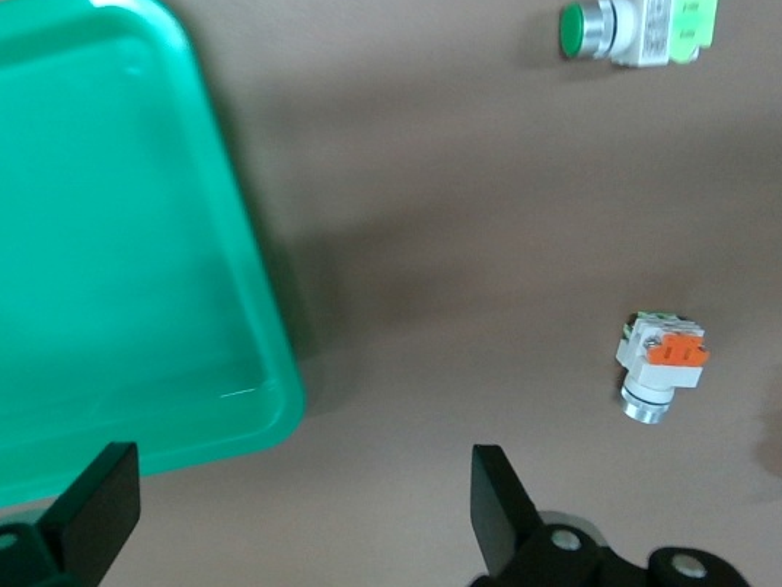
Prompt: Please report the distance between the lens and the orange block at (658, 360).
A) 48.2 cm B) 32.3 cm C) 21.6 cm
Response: B

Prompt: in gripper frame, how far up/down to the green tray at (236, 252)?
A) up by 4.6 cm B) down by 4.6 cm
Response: A

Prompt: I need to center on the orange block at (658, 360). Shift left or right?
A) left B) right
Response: B

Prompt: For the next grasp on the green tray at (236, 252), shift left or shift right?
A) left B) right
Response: A

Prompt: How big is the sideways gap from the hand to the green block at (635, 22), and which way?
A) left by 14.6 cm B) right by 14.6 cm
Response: B

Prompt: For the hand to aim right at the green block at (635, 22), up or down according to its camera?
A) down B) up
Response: B

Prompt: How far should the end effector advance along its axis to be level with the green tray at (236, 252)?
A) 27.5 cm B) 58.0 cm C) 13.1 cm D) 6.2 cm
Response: C

